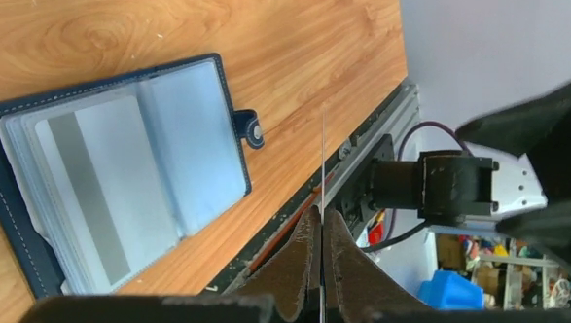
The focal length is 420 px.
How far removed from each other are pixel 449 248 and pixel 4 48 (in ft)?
17.655

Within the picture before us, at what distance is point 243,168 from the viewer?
30.9 centimetres

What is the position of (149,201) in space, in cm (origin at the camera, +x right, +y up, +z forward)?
(-7.3, -2.2, 23.5)

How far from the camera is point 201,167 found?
10.61 inches

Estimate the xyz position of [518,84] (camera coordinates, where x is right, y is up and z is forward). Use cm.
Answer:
(39.9, 13.3, 68.3)

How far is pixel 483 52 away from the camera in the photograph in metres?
0.685

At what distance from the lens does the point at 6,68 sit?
187mm

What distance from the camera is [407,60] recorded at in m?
0.754

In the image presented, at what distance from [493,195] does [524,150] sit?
271 mm

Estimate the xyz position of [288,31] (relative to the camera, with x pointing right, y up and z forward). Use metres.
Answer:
(0.003, 0.116, 0.378)

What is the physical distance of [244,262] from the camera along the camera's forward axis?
1.108 ft

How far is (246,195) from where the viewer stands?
31.7cm

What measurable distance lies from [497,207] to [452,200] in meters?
0.054

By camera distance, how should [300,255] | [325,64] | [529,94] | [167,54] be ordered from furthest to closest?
[529,94] → [325,64] → [167,54] → [300,255]

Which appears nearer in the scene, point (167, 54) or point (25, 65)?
point (25, 65)

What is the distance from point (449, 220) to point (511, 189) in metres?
0.077

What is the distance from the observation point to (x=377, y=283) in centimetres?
8.1

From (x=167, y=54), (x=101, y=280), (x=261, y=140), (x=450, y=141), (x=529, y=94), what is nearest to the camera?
(x=101, y=280)

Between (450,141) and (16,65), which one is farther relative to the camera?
(450,141)

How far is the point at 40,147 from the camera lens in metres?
0.188

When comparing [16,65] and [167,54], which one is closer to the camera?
[16,65]

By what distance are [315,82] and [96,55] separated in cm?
24.0

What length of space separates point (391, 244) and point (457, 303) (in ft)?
1.038
